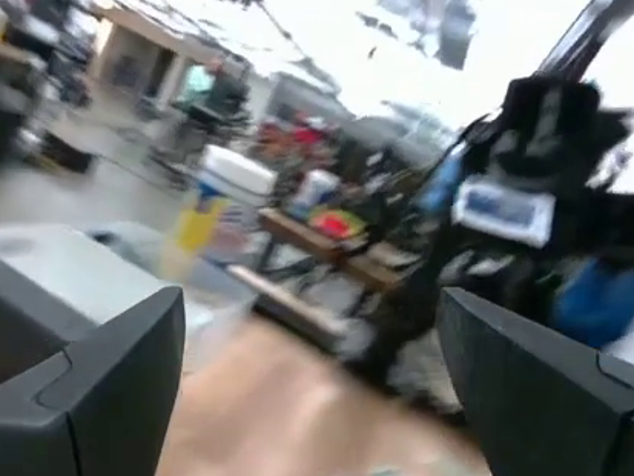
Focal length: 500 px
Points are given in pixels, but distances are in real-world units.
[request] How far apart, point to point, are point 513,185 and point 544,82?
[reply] 81mm
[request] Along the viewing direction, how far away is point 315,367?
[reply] 716mm
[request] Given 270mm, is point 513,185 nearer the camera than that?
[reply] No
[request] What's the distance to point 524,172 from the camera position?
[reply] 368mm
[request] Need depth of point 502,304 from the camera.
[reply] 386mm
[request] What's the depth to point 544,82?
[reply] 371mm
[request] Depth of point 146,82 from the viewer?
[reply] 5315mm
